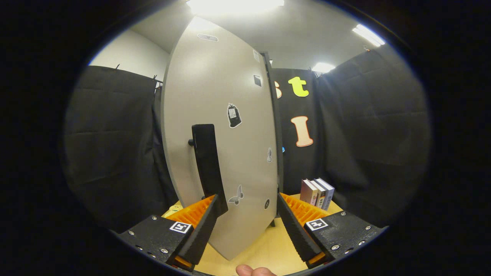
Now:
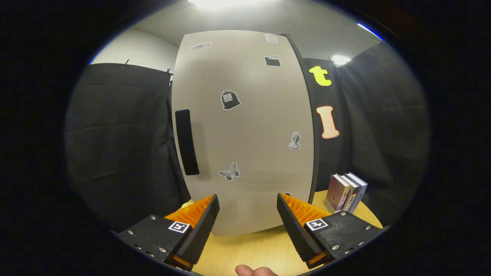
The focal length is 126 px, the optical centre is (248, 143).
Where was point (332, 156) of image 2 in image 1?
[305, 163]
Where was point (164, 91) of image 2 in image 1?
[150, 99]
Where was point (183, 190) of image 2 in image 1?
[168, 194]
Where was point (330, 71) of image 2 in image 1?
[308, 81]
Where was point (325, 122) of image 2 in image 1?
[300, 131]
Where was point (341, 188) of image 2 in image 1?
[310, 192]
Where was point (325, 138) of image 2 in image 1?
[300, 146]
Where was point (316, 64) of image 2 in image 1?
[296, 75]
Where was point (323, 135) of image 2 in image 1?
[298, 144]
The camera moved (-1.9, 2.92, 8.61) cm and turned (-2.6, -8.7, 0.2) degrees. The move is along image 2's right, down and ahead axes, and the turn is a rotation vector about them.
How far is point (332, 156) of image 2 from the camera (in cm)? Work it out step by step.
In image 1: (305, 163)
Lens distortion: too large to triangulate
Estimated depth ≈ 88.7 cm
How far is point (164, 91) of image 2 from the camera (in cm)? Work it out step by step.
In image 1: (150, 99)
Lens distortion: too large to triangulate
Estimated depth ≈ 98.3 cm
